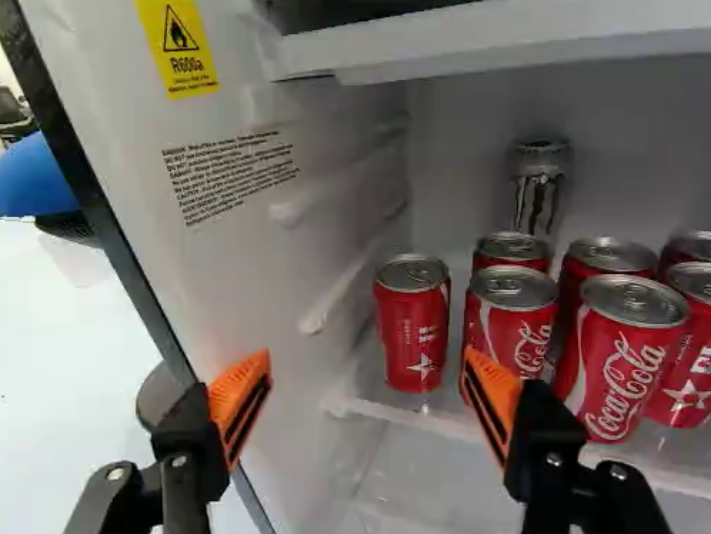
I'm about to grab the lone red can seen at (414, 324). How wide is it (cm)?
Approx. 5.2 centimetres.
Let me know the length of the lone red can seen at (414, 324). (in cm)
Approx. 10.8 centimetres.
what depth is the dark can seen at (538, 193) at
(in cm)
Approx. 32.9 centimetres.
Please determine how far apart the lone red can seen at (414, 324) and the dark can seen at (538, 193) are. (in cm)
Approx. 20.2 centimetres.
